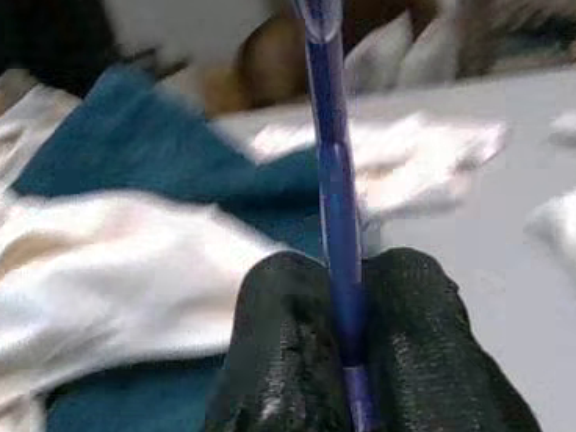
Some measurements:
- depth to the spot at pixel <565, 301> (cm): 35.9
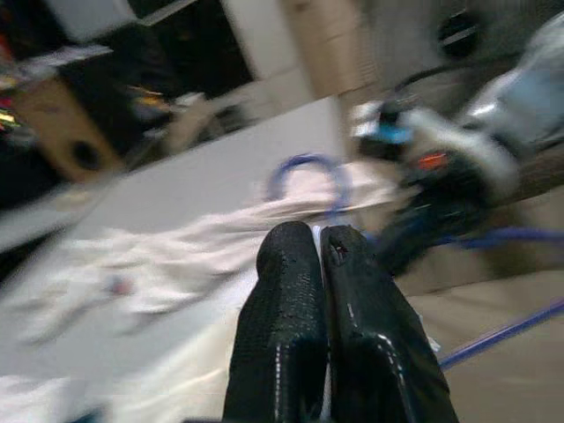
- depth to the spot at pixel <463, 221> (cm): 25.1
